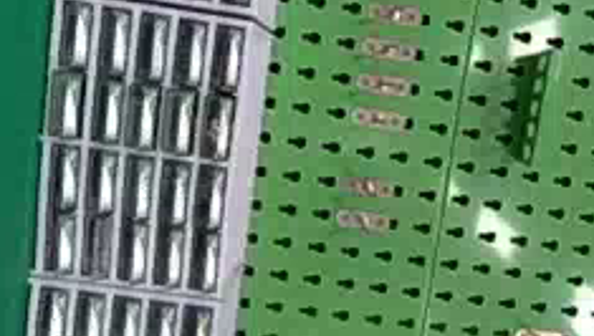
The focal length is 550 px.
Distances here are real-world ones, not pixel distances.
* **dist the spot at pixel [59, 39] to the spot at pixel [203, 44]:** 0.16 m
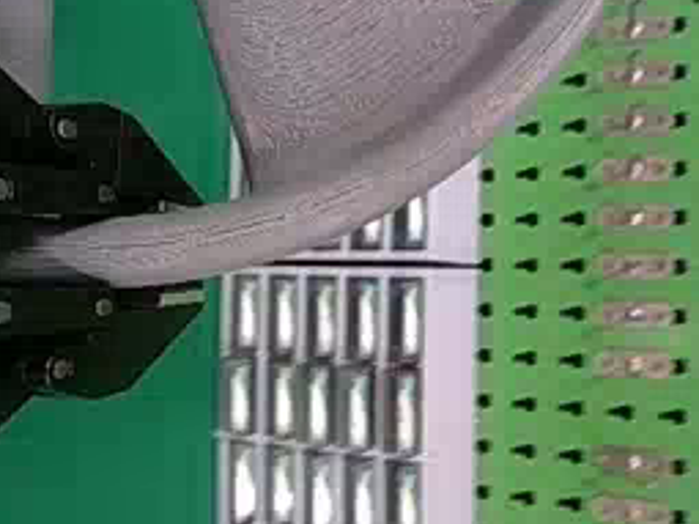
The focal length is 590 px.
* **dist the spot at pixel [467, 75] to the spot at pixel [206, 251]:** 0.07 m
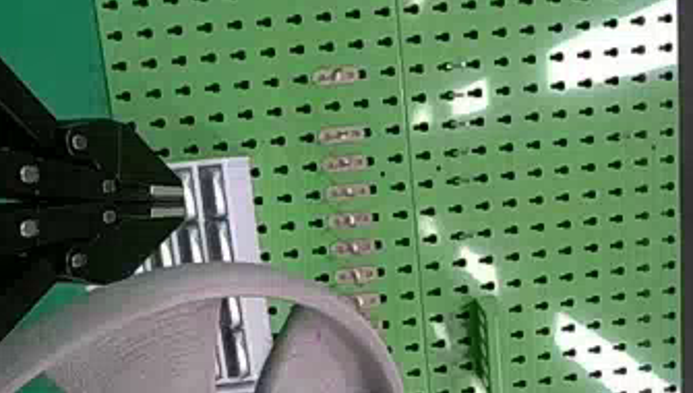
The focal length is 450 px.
* **dist the spot at pixel [23, 391] to the spot at pixel [501, 292]:** 0.72 m
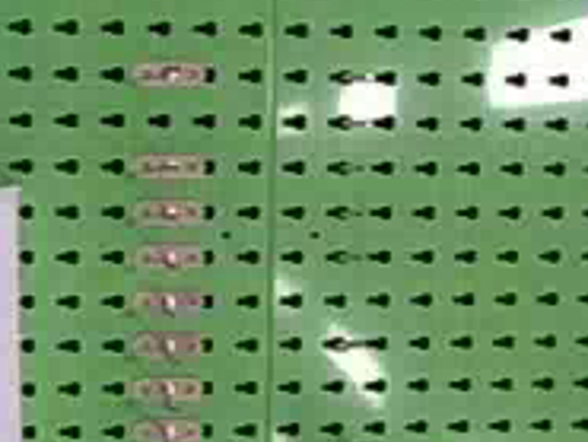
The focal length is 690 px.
* **dist the spot at pixel [389, 364] to the spot at pixel [189, 147]:** 0.34 m
